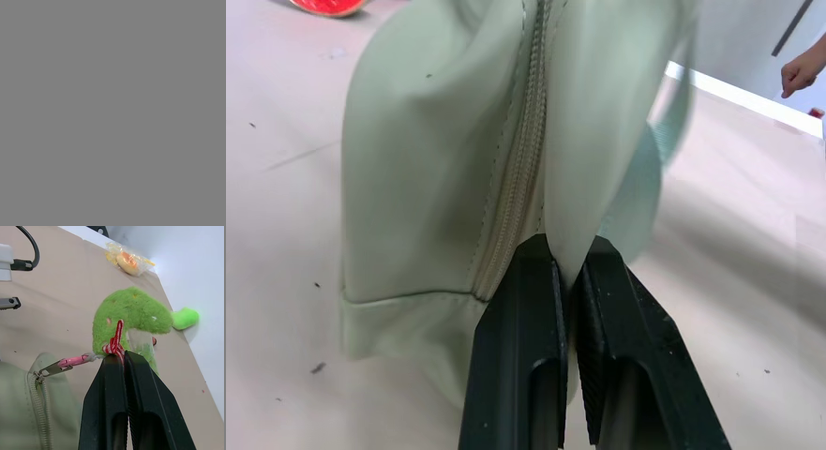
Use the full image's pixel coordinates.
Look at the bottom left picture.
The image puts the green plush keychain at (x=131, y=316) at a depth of 11.6 cm.
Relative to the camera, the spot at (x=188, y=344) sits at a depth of 69.9 cm.
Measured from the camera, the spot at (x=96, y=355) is 11.7 cm away.
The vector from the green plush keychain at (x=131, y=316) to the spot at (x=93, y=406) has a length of 6.7 cm.
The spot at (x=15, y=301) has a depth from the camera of 20.7 cm.
